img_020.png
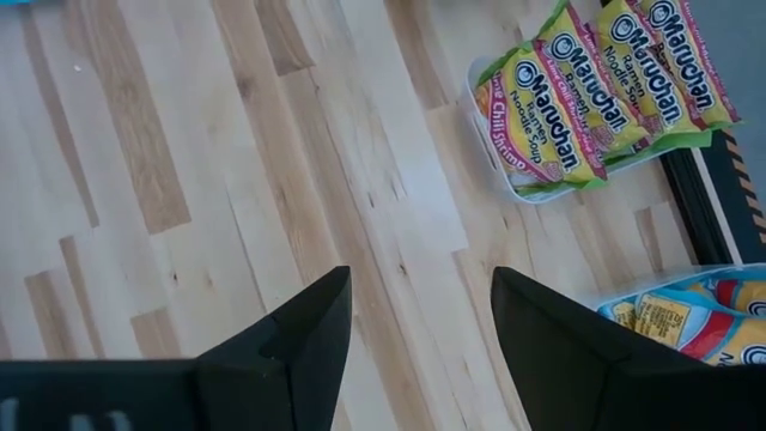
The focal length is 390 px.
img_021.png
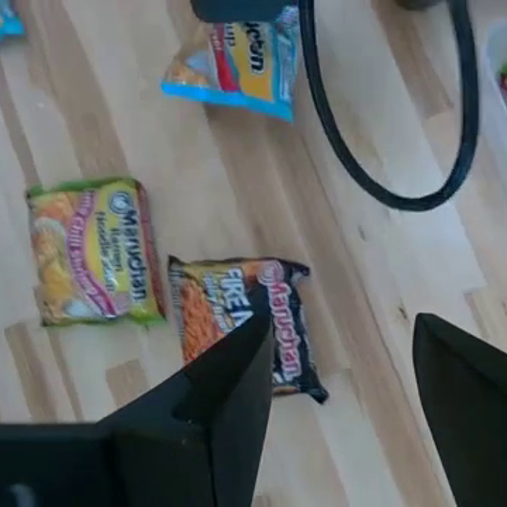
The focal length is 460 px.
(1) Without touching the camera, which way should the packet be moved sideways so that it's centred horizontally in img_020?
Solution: left
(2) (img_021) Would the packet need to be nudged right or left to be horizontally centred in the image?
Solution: right
